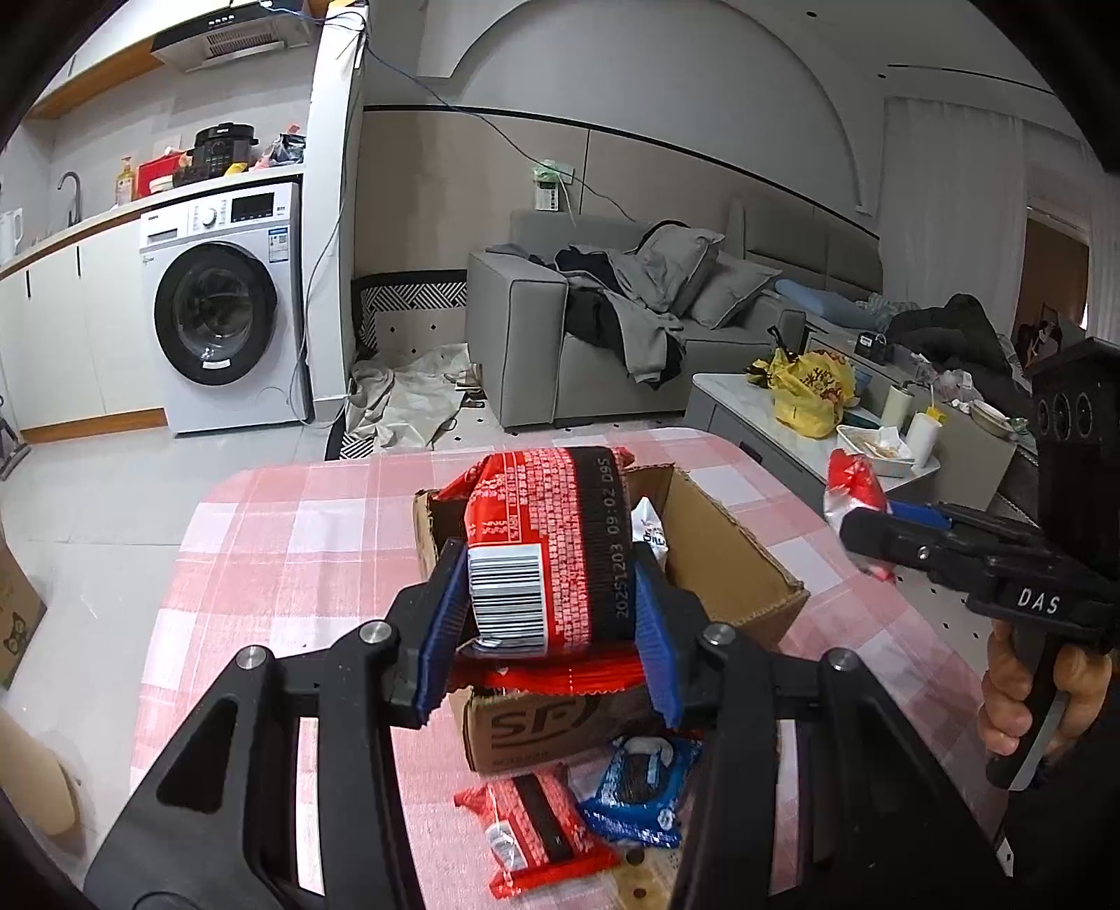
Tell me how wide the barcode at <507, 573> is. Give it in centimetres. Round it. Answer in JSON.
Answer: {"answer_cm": 2}
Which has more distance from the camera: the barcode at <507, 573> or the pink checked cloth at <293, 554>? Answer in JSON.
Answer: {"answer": "pink checked cloth"}
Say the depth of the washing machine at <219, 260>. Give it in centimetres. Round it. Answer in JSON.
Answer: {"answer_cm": 125}
